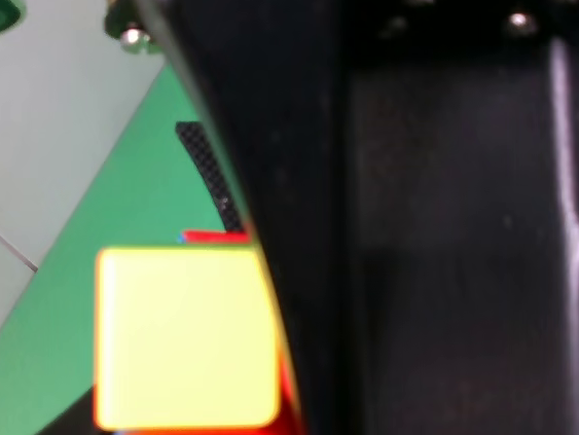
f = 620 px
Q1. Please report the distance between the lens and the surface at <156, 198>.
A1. 57.2 cm

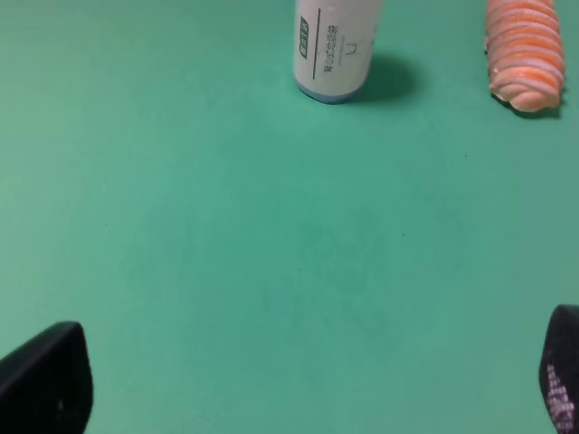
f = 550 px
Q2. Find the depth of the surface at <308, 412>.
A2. 33.4 cm

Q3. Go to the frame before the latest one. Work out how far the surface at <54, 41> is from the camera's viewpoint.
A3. 57.3 cm

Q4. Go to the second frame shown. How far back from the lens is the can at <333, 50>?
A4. 42.3 cm

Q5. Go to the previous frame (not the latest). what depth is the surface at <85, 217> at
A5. 58.8 cm

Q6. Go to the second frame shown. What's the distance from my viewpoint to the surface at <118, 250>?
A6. 38.5 cm

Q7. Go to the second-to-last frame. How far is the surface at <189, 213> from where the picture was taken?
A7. 54.7 cm

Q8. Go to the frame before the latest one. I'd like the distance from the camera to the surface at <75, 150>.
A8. 59.7 cm

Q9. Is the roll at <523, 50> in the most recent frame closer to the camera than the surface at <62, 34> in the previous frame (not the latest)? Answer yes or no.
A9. Yes

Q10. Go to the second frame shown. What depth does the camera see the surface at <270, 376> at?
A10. 34.4 cm

